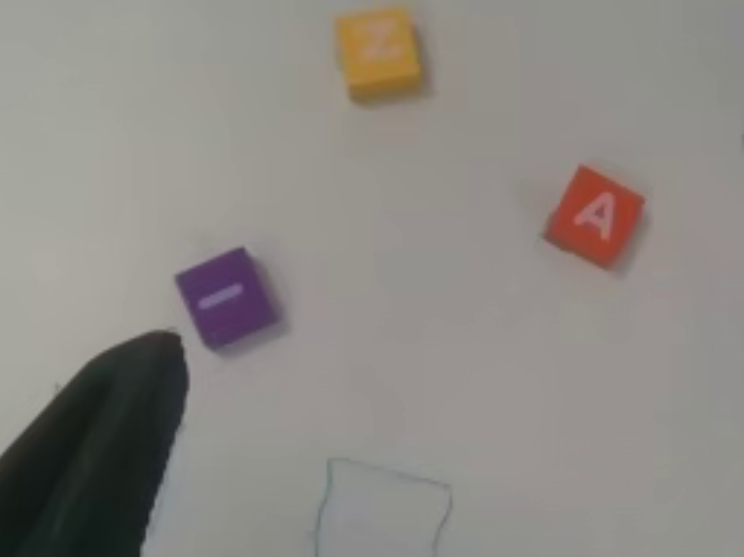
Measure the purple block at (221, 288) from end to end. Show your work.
Actual size ≈ 3.2 cm
Opposite edges: (209, 260), (244, 337)
Size in pixels = √((244 − 209)² + (337 − 260)²) = 85 px
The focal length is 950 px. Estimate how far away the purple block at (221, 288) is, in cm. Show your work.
Depth = focal length × actual size ÷ size in pixels = 950 × 3.2 ÷ 85 = 35.8 cm
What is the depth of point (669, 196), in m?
0.395
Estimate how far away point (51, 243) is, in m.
0.375
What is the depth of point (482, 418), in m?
0.381
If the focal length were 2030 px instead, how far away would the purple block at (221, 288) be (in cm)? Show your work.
Depth = focal length × actual size ÷ size in pixels = 2030 × 3.2 ÷ 85 = 76.4 cm
